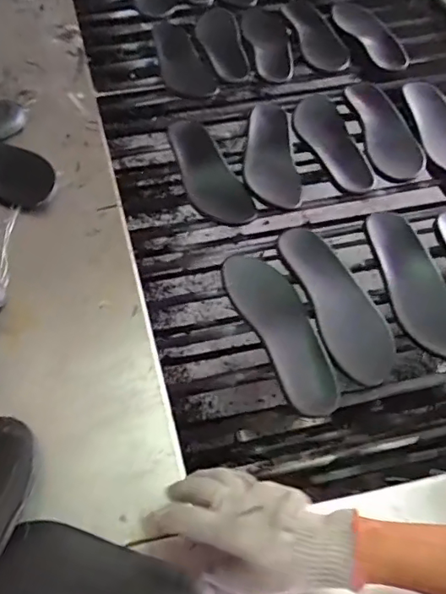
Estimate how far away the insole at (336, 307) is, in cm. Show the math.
Edge pixels: (302, 228), (381, 384)
Real span ≈ 23.9 cm
Span in pixels = √((381 - 302)² + (384 - 228)²) = 175 px
Focal length ≈ 510 px
Depth = focal length × real span / span in pixels = 510 × 23.9 / 175 = 69.7 cm
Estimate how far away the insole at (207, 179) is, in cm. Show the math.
Edge pixels: (170, 125), (239, 225)
Real span ≈ 19.9 cm
Span in pixels = √((239 - 170)² + (225 - 125)²) = 121 px
Depth = focal length × real span / span in pixels = 510 × 19.9 / 121 = 83.9 cm
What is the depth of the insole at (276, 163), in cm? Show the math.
Edge pixels: (259, 104), (281, 209)
Real span ≈ 18.6 cm
Span in pixels = √((281 - 259)² + (209 - 104)²) = 107 px
Depth = focal length × real span / span in pixels = 510 × 18.6 / 107 = 88.7 cm
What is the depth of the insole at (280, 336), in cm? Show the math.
Edge pixels: (237, 255), (329, 415)
Real span ≈ 24.6 cm
Span in pixels = √((329 - 237)² + (415 - 255)²) = 185 px
Depth = focal length × real span / span in pixels = 510 × 24.6 / 185 = 67.8 cm
